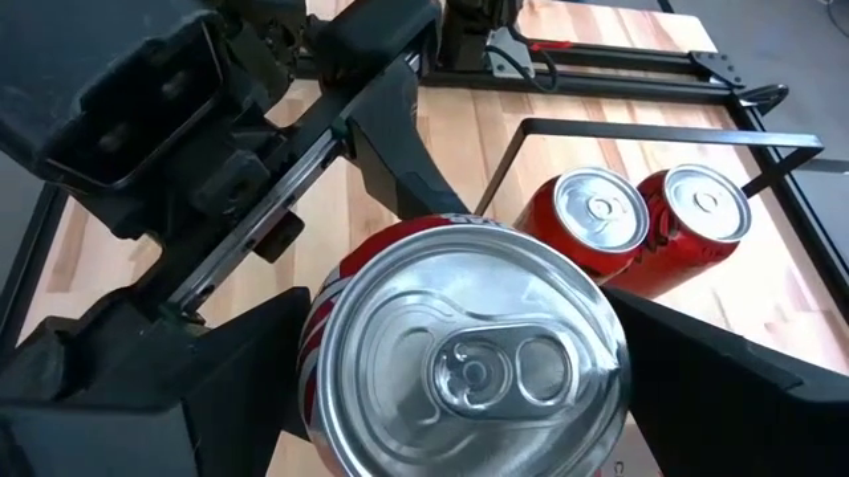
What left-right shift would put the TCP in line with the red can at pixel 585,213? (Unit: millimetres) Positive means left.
-74
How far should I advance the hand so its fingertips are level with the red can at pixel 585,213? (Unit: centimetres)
11.5
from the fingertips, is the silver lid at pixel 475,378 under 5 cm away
yep
